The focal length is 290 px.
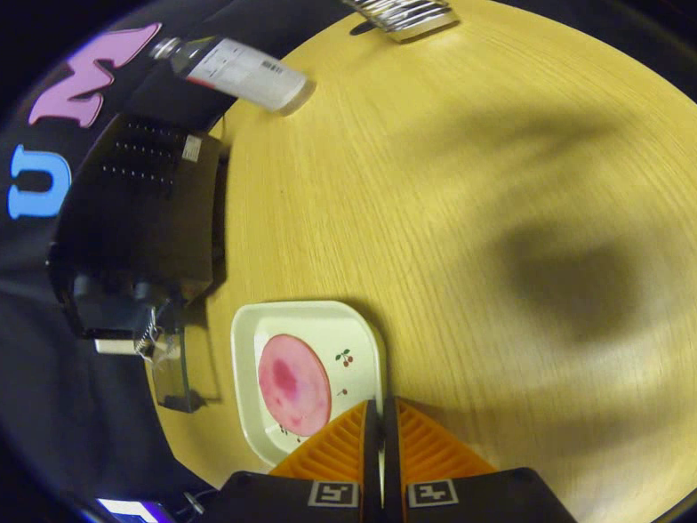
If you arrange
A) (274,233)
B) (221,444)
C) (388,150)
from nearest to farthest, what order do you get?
(388,150), (274,233), (221,444)

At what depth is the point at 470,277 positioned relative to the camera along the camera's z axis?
12.9 cm

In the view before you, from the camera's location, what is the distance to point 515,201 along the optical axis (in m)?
0.118

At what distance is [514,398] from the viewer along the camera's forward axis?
0.104 meters

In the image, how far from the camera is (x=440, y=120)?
15.1 cm

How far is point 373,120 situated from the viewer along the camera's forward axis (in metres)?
0.187

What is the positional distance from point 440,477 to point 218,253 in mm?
313

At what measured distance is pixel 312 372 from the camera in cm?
17.9

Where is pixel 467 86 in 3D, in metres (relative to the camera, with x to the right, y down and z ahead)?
(0.069, -0.130, 0.141)

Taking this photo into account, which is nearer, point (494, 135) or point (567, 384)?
point (567, 384)

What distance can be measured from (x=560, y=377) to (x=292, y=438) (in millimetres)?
199

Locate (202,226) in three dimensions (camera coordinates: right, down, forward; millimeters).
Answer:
(-156, -46, 281)

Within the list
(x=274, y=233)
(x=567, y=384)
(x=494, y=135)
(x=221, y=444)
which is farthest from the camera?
(x=221, y=444)

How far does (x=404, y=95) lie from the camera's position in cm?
17.3

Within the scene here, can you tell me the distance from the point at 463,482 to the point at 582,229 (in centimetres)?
12.0

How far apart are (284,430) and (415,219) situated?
0.205m

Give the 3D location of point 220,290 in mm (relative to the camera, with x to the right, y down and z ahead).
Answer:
(-146, 34, 309)

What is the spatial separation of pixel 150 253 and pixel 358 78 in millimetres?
256

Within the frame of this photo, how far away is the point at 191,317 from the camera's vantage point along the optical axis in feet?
1.230

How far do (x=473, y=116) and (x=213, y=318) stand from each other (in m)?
0.337

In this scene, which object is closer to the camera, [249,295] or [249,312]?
[249,312]

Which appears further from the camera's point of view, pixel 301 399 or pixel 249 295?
pixel 249 295

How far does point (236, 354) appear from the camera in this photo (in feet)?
0.731
